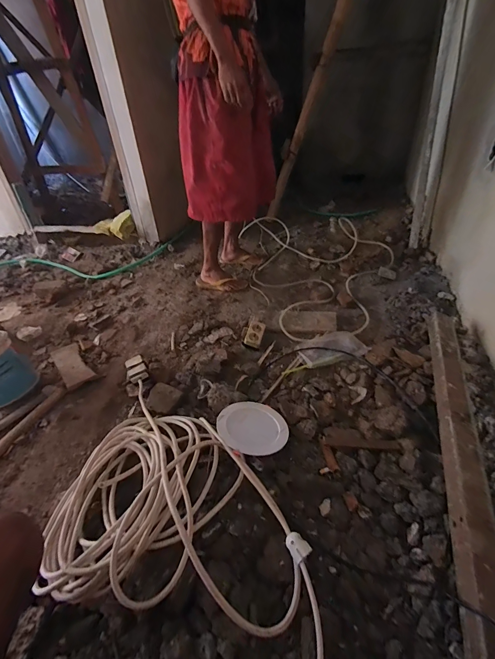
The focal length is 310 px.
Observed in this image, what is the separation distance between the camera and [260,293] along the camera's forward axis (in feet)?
4.625

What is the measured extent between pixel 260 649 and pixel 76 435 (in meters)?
0.674

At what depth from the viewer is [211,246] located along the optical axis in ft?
4.516

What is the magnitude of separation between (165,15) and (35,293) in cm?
155.7

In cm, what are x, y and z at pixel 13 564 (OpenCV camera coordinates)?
(-26.7, 26.9, 35.6)

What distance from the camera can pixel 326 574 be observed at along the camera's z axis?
1.879ft

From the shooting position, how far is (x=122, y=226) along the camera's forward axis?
5.944 ft

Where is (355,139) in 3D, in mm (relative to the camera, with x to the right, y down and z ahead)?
(741, -1302, 2135)

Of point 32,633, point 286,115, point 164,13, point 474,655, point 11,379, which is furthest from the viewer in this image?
point 286,115

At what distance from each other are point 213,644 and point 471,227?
1.363m

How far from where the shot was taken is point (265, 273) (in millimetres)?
1540

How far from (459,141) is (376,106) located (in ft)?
3.404

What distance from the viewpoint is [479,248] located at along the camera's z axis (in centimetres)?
105.3

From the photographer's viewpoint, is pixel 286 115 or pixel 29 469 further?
pixel 286 115

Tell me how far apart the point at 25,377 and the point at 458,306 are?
1.497 m

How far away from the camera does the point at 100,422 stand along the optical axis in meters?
0.920

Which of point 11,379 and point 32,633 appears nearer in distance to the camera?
point 32,633

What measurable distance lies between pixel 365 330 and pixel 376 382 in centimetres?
27.2

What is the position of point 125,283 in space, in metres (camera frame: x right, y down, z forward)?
(-0.644, -0.244, 1.640)

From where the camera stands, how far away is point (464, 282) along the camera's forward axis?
3.665 ft

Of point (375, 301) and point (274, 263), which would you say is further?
point (274, 263)

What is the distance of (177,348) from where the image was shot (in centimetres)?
116.5

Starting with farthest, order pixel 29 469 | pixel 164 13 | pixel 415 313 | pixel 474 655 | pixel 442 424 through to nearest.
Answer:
1. pixel 164 13
2. pixel 415 313
3. pixel 29 469
4. pixel 442 424
5. pixel 474 655
